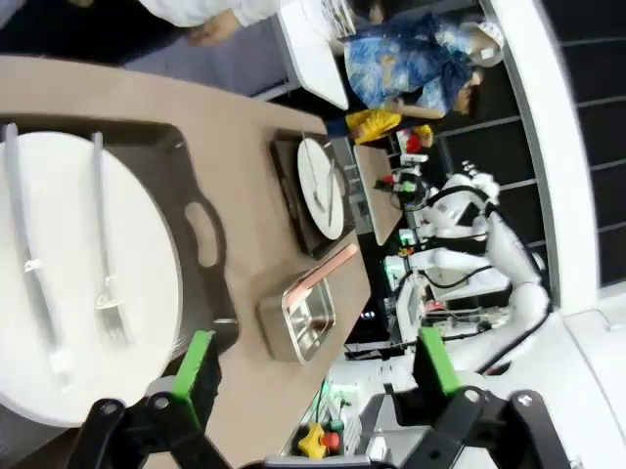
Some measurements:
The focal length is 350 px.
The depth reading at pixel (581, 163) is 3.29 m.
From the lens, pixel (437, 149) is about 4.17 m away.
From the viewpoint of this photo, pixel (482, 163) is 3.97 m away.
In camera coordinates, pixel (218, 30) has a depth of 0.67 m.
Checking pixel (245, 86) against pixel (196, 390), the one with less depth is pixel (196, 390).
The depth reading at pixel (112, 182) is 0.31 m.
